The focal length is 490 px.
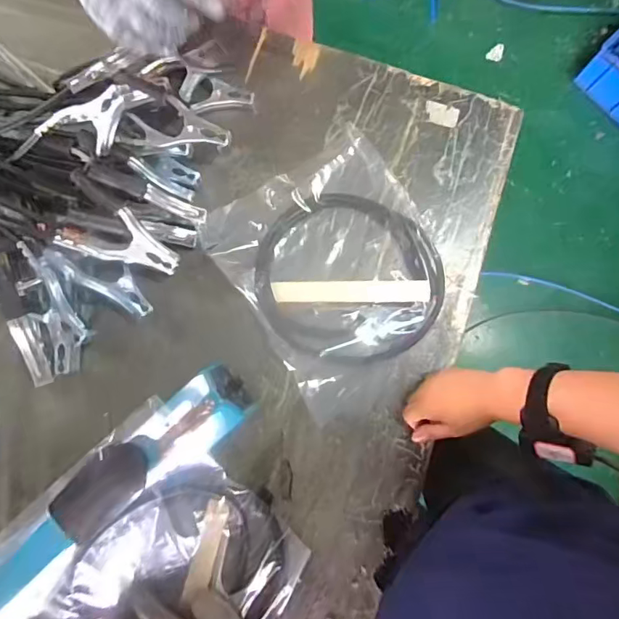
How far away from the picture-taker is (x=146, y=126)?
1.957 ft

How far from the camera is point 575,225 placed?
145.7 centimetres

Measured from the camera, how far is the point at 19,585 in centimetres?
45.2

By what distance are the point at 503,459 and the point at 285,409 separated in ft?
0.839

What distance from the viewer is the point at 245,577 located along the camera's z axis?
1.946 ft

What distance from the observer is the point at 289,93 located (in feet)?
2.110

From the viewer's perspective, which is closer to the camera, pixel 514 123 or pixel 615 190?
pixel 514 123

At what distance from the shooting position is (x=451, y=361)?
61.8 cm

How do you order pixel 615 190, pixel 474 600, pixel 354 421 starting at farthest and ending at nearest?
1. pixel 615 190
2. pixel 354 421
3. pixel 474 600

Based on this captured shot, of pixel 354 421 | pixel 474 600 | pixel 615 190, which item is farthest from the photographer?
pixel 615 190

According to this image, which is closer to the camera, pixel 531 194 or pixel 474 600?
pixel 474 600

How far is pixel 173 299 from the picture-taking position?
2.049 ft

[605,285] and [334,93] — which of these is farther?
[605,285]

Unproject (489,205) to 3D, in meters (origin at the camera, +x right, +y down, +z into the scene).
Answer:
(0.240, -0.140, 0.626)

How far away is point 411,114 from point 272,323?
33.6 cm

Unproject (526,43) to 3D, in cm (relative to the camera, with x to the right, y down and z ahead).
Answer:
(68.4, -83.7, 143.5)

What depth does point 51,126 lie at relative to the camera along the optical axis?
1.843 feet

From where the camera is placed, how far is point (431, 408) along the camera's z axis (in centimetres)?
55.7

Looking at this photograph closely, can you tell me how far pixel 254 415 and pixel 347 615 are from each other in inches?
9.78

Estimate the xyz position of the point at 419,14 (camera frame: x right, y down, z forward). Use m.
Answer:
(0.352, -0.938, 1.458)

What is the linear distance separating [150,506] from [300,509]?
0.564 ft

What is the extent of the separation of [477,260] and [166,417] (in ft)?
1.367

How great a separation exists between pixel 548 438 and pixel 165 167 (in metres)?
0.536
